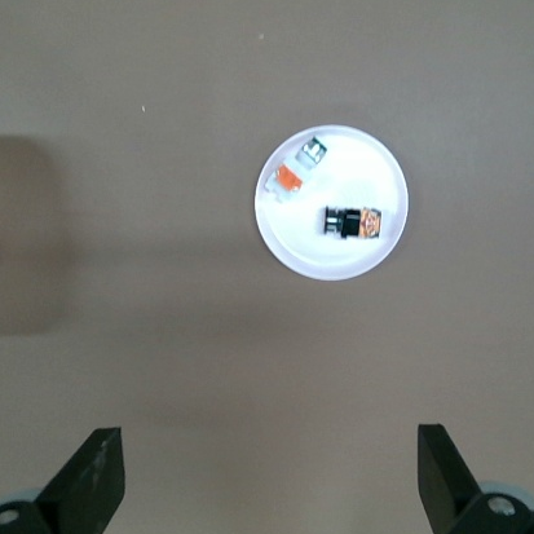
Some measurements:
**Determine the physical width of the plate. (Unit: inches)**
7.3 inches.

